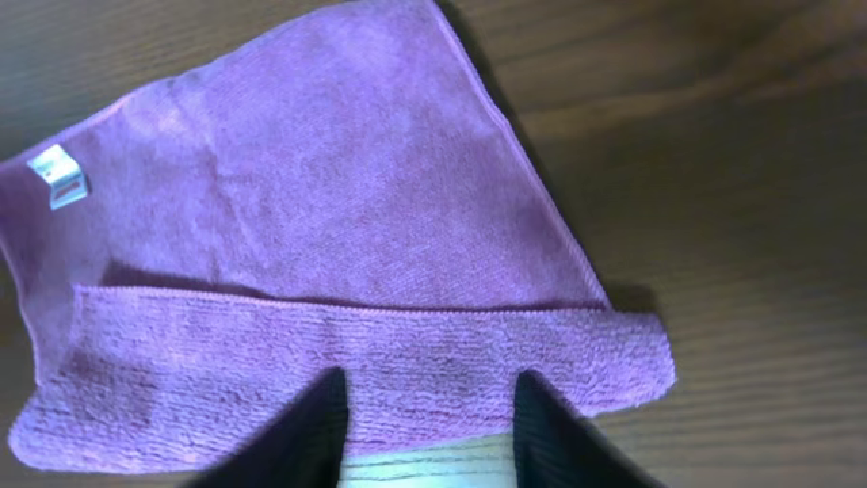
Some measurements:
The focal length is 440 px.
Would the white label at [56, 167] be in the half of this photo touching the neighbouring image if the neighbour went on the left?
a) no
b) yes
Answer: b
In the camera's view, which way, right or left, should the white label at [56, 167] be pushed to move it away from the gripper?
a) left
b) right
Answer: a
